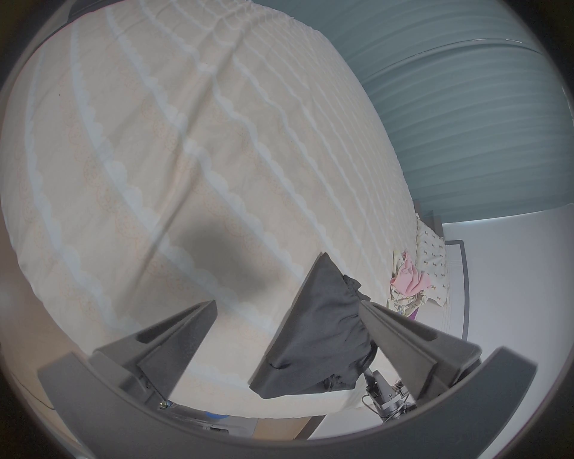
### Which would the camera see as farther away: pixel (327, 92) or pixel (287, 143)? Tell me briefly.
I'd go with pixel (327, 92).

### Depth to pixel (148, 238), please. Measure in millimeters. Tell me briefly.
Depth: 100 mm.

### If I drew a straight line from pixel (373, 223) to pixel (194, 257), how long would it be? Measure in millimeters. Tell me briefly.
It comes to 424 mm.

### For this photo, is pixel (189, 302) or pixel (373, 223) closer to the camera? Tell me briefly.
Pixel (189, 302) is closer to the camera.

